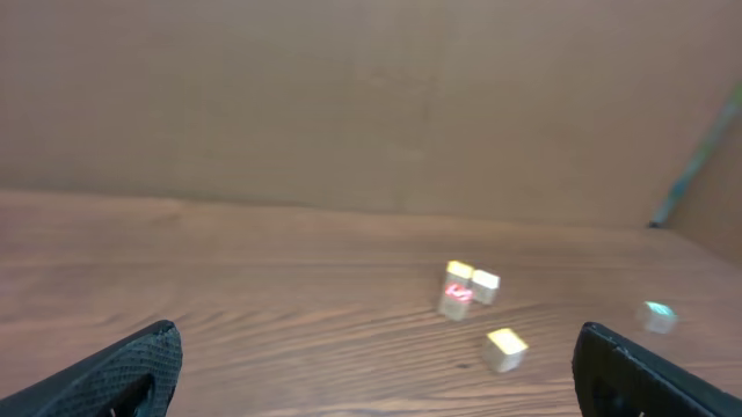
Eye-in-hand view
### How far to the side of the end effector does the block near (506, 348) lie in cm? A rough figure will do. Digits only. Use signs: + is right.
14

### how far do the fingers have to go forward to get to the block near (506, 348)
Report lengths in cm. A rough figure will do. Digits only.
22

